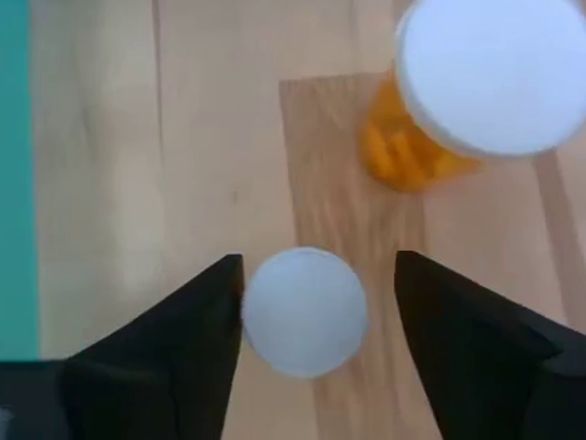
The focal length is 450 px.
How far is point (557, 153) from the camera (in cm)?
16.6
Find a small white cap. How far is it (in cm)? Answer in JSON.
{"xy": [304, 313], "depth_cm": 8.8}
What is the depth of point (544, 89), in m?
0.097
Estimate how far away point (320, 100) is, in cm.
16.6
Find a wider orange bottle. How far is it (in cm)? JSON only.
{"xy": [499, 63], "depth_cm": 9.8}
